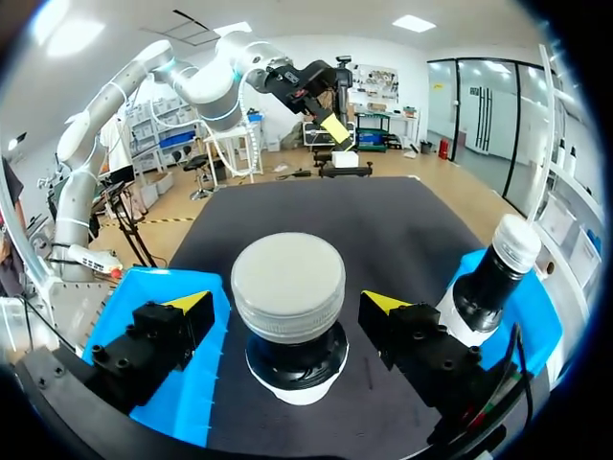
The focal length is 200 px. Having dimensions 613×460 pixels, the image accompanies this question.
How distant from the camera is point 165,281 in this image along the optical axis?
0.229 m

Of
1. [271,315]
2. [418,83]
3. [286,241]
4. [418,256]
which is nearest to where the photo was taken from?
[271,315]

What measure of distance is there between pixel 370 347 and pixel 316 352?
173 mm

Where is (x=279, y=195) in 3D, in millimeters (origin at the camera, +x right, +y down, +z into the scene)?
(-45, -77, 543)

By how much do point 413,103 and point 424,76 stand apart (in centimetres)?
85.1

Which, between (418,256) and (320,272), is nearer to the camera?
(320,272)

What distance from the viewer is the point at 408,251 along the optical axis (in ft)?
1.096

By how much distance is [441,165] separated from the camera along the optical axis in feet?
9.539

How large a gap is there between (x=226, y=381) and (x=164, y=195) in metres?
3.044

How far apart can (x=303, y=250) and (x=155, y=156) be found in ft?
13.015

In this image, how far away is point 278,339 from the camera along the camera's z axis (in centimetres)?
7.0

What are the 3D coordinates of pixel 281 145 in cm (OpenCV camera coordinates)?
(-29.2, -157.7, 381.2)

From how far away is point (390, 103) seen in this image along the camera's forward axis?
347.5 cm

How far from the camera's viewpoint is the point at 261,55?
27.4 centimetres

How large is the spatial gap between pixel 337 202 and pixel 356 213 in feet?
0.206

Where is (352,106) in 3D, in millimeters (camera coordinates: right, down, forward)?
(1039, -2144, 3142)

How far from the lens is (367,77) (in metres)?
3.191

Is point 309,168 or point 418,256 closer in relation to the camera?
point 418,256

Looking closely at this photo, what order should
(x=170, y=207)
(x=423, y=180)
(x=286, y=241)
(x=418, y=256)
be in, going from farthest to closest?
(x=423, y=180) > (x=170, y=207) > (x=418, y=256) > (x=286, y=241)

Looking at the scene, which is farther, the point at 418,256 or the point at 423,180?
the point at 423,180

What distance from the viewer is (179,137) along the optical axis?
334.4 centimetres

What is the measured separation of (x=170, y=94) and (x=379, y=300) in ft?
15.415

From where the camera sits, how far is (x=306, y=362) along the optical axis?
0.264ft
